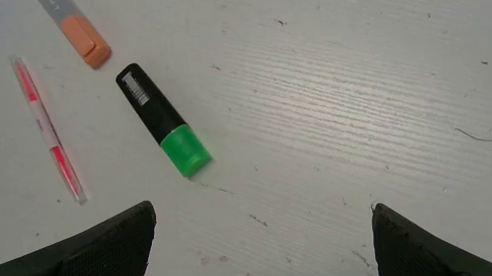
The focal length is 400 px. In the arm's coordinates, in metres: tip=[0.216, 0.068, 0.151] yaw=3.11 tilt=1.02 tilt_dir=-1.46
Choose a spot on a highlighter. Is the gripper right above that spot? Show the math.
Highlighter: at (75, 26)
Going straight down, the gripper lands at: (313, 212)
Error right in the image ≈ -0.197 m
Error up in the image ≈ 0.154 m
Image right, in the arm's axes = (cos(yaw), sin(yaw)) = (cos(3.11), sin(3.11)) = (-1.000, 0.032)
Image up, in the arm's axes = (-sin(yaw), cos(yaw)) = (-0.032, -1.000)
Move = error right * image right + error up * image up = -0.197 * (-1.000, 0.032) + 0.154 * (-0.032, -1.000) = (0.192, -0.160) m
Target = tip + move = (0.216, 0.068) + (0.192, -0.160) = (0.408, -0.092) m
Length of the move = sqrt(0.192^2 + (-0.160)^2) = 0.250 m
Lined up (within 0.02 m)? 0.250 >= 0.02, so no
